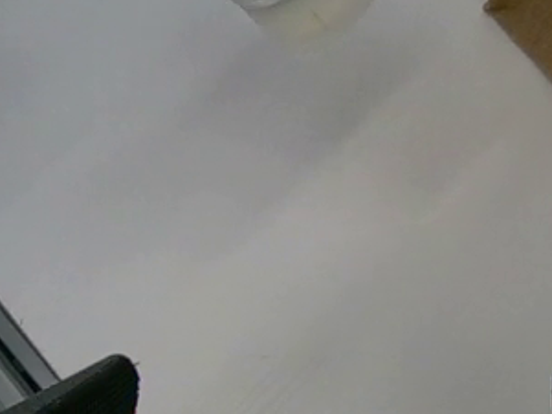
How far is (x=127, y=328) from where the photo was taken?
0.40 metres

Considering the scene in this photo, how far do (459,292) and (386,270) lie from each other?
4.0cm

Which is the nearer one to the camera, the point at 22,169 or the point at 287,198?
the point at 287,198

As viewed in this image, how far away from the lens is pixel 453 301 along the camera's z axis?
355 mm

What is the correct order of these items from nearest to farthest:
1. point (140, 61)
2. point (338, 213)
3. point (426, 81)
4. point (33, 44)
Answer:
1. point (338, 213)
2. point (426, 81)
3. point (140, 61)
4. point (33, 44)

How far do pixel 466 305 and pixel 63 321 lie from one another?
0.22 meters

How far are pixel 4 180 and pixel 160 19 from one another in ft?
0.48

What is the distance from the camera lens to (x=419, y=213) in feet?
1.26

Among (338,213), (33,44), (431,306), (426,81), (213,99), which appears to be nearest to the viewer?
(431,306)

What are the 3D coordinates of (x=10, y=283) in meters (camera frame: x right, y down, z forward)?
(-0.154, 0.045, 0.434)

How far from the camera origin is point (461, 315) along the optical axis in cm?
35.0

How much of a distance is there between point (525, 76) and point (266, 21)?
203mm

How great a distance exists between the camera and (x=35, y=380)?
40.1 centimetres

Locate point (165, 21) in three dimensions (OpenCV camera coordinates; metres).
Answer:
(-0.072, -0.122, 0.502)

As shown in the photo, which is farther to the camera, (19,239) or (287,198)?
(19,239)

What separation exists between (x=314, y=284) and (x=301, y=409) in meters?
0.07

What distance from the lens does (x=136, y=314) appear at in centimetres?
40.1

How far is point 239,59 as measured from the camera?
46.9 cm

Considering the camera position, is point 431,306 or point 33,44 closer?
point 431,306

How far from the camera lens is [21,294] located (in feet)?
1.40

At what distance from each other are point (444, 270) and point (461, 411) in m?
0.07

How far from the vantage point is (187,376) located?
1.230 ft

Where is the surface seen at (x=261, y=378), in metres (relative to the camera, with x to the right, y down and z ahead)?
(-0.007, 0.088, 0.363)
